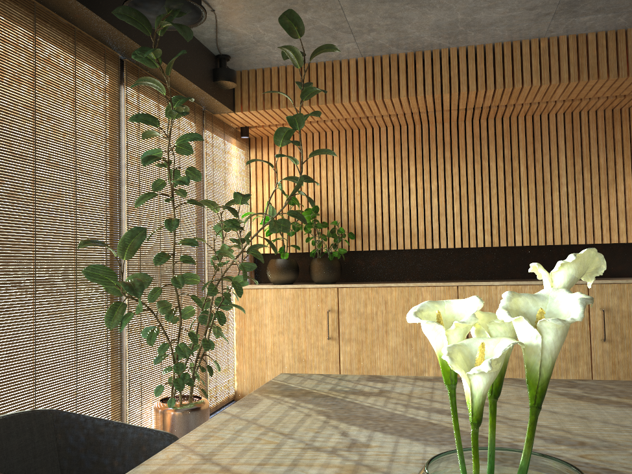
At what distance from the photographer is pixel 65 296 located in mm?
3572

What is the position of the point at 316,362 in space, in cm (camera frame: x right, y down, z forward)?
(0, 134, 613)

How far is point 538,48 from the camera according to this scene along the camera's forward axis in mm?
5266

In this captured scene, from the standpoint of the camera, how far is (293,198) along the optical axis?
6.44m

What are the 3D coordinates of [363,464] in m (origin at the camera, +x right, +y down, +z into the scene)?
(0.13, 0.61, 1.53)

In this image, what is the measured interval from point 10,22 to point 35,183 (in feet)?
2.96

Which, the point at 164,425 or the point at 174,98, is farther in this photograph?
the point at 164,425

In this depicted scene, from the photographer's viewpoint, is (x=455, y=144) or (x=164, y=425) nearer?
(x=164, y=425)

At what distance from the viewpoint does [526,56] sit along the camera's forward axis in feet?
17.3

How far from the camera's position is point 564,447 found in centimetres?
164

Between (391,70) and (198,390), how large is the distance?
11.7 feet

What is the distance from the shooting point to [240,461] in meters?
1.57

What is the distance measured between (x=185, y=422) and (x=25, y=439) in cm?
230

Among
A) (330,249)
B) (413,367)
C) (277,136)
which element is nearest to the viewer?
(277,136)

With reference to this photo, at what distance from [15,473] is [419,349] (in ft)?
14.5

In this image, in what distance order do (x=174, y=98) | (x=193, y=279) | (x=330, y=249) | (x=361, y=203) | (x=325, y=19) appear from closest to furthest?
(x=174, y=98), (x=325, y=19), (x=193, y=279), (x=330, y=249), (x=361, y=203)

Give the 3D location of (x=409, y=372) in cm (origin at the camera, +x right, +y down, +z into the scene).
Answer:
(97, 139, 591)

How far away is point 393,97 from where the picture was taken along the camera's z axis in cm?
554

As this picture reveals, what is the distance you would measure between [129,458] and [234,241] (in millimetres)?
2891

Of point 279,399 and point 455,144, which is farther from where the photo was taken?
point 455,144

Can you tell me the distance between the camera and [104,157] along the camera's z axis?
14.0 ft

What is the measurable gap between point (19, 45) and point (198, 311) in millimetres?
2906

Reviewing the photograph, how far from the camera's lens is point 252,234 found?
6996mm
